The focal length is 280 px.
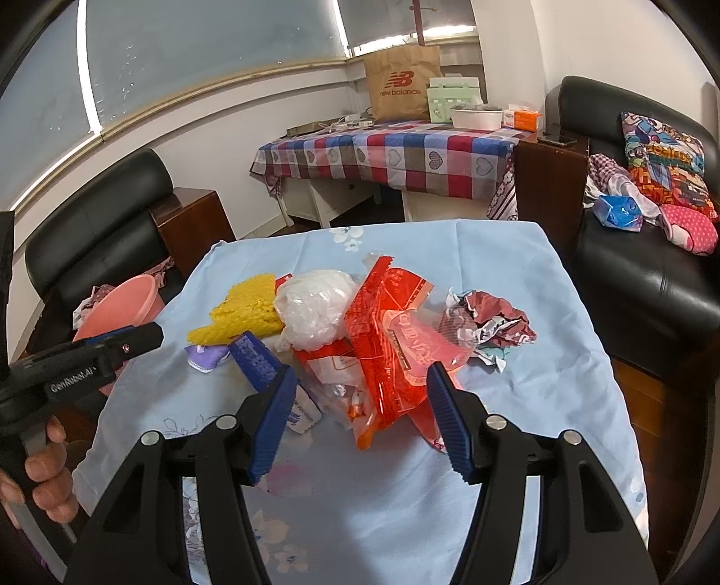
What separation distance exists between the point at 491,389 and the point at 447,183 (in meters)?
0.724

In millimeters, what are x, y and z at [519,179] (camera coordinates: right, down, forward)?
(386, -289, 558)

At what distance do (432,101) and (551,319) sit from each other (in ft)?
3.385

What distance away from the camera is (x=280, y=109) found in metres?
1.295

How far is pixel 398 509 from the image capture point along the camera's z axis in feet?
0.442

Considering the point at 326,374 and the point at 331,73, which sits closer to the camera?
the point at 326,374

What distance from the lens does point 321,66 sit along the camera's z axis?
49.92 inches

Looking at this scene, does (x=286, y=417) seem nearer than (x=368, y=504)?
Yes

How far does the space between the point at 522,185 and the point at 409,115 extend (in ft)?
2.401

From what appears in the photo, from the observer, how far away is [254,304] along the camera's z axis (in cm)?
22.7

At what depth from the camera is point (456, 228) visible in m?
0.339

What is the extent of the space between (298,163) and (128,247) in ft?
2.755

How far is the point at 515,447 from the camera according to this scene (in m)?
0.060

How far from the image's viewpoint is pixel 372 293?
0.158 m

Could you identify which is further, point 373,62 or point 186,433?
point 373,62

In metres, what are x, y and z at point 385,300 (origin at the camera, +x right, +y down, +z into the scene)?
(0.015, 0.002, 0.181)

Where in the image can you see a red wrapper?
(392, 332)

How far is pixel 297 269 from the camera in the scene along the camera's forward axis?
350 millimetres
